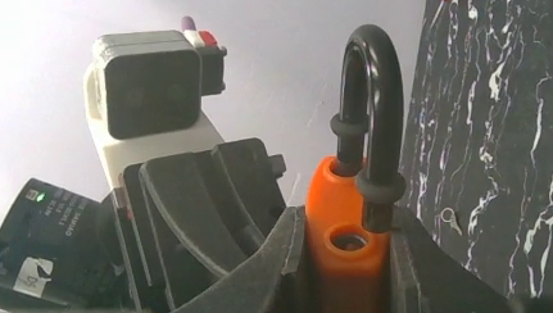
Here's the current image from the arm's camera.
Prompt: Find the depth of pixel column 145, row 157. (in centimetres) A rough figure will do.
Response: 26 centimetres

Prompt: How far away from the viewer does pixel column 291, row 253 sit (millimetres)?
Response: 108 millimetres

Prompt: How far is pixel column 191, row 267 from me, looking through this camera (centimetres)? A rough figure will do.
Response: 23 centimetres

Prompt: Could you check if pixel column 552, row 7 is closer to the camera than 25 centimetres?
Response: Nope

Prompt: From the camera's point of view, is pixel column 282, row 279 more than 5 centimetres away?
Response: Yep

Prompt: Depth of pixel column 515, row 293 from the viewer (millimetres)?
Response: 455 millimetres

